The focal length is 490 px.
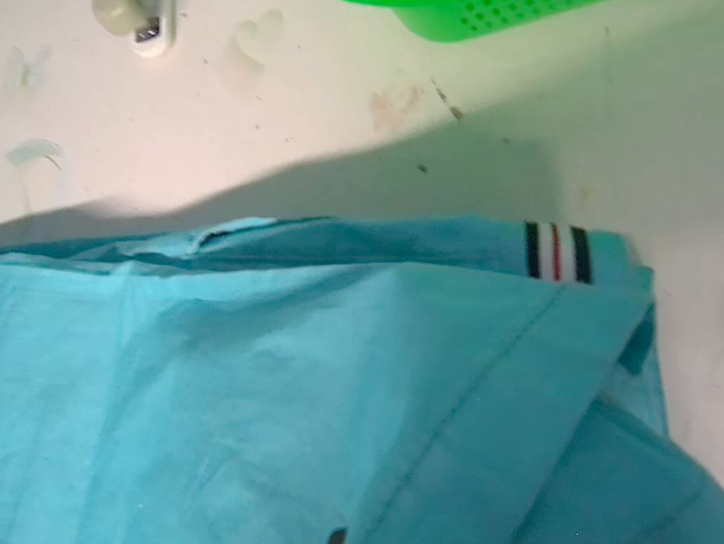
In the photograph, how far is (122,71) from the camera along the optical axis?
0.336 meters

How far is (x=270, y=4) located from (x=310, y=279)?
185 millimetres

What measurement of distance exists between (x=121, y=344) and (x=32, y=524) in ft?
0.357

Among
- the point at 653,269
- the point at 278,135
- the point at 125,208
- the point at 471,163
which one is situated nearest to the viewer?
the point at 653,269

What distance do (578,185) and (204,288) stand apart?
188 mm

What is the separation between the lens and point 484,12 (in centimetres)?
22.6

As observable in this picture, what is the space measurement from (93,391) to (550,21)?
0.307 meters

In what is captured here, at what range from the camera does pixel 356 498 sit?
8.4 centimetres

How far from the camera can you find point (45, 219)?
1.111ft

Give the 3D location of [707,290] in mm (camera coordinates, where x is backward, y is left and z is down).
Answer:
(-218, -150, 7)

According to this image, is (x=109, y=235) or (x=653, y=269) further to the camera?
(x=109, y=235)

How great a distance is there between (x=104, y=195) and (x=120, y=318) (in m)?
0.097

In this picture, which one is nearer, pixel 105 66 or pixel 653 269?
pixel 653 269

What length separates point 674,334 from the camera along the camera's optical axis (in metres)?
0.220

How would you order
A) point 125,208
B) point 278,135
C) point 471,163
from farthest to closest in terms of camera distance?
point 125,208 > point 278,135 > point 471,163

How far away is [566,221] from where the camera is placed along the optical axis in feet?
0.783

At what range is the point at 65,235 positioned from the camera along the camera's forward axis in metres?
0.331

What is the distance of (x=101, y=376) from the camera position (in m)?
0.276

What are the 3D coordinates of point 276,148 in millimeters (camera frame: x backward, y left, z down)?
(-290, 50, -68)

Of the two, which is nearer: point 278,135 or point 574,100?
point 574,100

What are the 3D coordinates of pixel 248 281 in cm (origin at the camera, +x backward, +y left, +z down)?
(-23.2, 5.3, 0.4)

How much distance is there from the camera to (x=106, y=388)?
273mm

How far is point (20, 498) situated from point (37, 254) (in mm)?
133
